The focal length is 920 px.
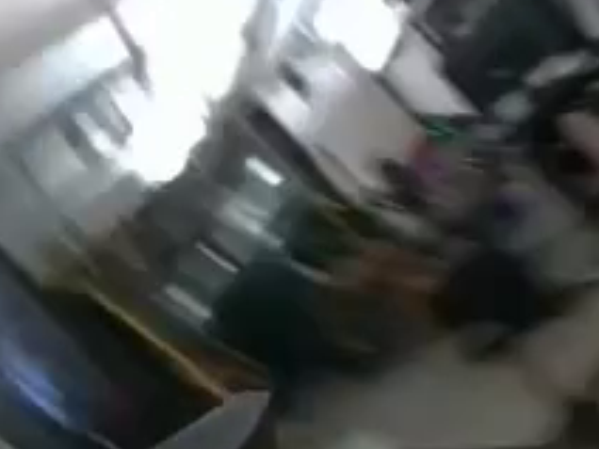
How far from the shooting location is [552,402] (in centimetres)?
368.4

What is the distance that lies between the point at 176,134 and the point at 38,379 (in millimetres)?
3799

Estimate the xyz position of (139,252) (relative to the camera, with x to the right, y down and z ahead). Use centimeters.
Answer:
(-90.1, 16.8, 540.6)

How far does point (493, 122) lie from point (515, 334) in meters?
1.158

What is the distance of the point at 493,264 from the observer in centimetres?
497.6

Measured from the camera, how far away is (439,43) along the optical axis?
4759mm

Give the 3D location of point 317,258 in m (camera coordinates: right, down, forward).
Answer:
(0.121, 0.199, 5.316)

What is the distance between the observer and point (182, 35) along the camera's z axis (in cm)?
481.7

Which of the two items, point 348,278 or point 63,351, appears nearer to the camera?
point 63,351

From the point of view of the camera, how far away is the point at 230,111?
5222 millimetres

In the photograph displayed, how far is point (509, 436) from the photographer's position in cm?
375.1

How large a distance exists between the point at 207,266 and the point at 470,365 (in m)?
1.639

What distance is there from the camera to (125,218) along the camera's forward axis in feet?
17.425

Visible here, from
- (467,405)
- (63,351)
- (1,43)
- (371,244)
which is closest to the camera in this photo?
(63,351)

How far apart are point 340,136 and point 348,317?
106.2 centimetres

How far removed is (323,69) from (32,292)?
401.9 cm

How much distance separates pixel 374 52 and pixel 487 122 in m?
0.708

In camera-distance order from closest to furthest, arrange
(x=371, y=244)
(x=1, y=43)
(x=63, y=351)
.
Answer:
1. (x=63, y=351)
2. (x=1, y=43)
3. (x=371, y=244)

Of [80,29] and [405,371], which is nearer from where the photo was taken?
[80,29]

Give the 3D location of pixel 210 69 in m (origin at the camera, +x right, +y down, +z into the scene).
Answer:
(-0.450, -0.813, 4.932)

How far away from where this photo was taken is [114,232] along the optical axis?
5321 millimetres

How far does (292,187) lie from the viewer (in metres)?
5.255

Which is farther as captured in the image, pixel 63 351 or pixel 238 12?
pixel 238 12
